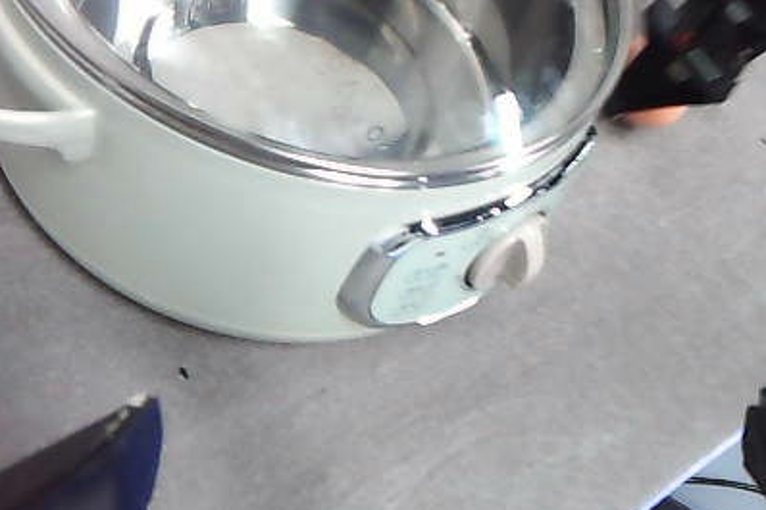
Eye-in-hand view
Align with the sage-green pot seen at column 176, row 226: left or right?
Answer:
left
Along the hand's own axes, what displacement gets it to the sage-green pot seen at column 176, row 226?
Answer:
93 mm to the left, 23 mm down, 157 mm forward
